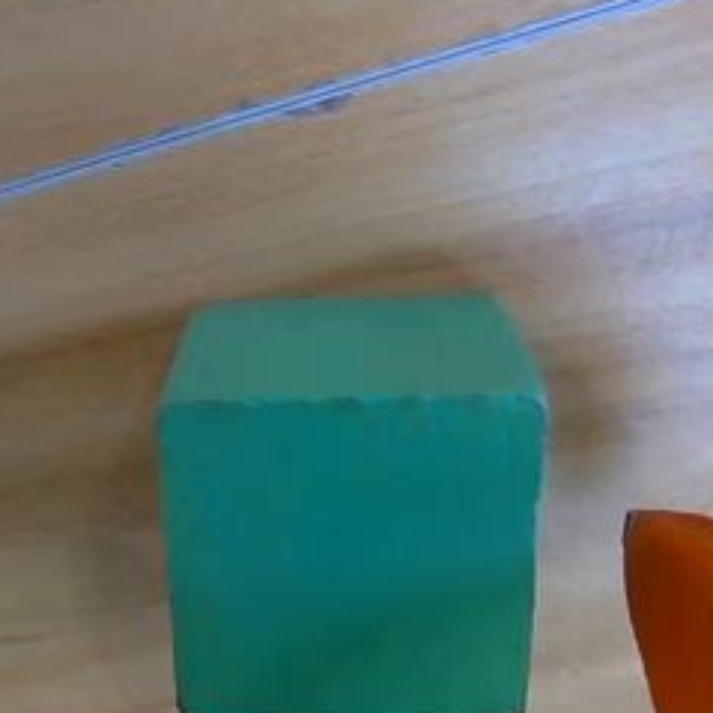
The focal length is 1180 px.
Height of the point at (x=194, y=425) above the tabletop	4.0 cm
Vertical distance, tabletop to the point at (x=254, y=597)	4.1 cm
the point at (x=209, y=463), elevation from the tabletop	4.0 cm
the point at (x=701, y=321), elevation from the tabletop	0.0 cm
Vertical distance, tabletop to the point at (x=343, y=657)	4.1 cm
